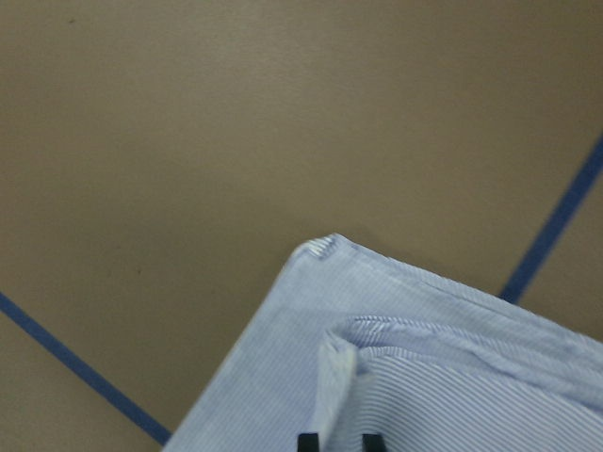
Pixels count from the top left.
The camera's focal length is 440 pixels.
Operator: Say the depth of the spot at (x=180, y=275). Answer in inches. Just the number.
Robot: 10.2
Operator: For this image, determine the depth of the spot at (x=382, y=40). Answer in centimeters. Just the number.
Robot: 24.1
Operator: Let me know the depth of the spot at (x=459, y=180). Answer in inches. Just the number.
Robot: 8.9
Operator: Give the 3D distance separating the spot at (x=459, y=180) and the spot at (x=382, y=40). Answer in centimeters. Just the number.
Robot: 8.8
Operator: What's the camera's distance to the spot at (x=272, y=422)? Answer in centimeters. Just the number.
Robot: 23.7
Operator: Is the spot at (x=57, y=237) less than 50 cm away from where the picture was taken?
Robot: Yes
